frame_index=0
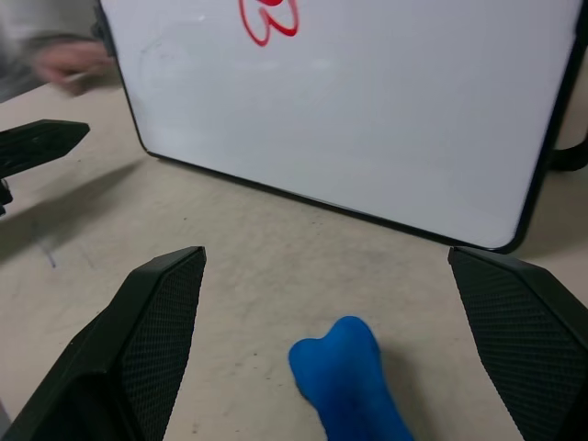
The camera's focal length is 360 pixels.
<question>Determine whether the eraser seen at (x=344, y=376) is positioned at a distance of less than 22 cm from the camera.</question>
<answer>yes</answer>
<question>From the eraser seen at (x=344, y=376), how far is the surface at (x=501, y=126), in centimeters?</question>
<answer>around 12.4 cm</answer>
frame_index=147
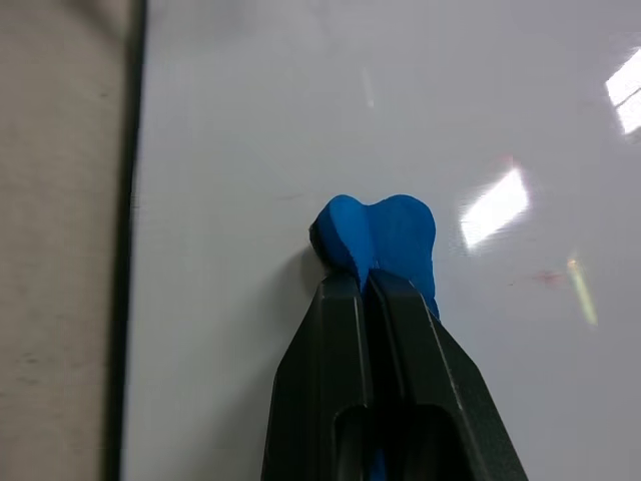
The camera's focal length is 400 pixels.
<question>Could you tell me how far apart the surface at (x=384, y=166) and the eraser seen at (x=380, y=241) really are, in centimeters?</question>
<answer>around 3.6 cm</answer>
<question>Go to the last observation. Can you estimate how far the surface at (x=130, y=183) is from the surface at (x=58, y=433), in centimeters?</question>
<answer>around 8.0 cm</answer>
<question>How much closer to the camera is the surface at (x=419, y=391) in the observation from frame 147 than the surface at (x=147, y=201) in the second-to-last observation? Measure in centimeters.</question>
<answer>23.3 cm</answer>
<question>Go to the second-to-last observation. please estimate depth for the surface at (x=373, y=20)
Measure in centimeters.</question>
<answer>around 15.9 cm</answer>
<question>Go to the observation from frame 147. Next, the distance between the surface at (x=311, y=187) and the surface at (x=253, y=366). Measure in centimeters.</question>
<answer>around 5.7 cm</answer>
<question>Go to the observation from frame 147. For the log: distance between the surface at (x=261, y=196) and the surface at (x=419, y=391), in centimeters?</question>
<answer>around 8.4 cm</answer>
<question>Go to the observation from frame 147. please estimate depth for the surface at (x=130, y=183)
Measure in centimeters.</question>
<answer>around 13.9 cm</answer>
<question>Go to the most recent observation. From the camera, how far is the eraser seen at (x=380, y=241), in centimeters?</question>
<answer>around 10.7 cm</answer>
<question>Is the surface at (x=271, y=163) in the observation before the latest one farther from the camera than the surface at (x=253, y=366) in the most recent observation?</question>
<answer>yes</answer>
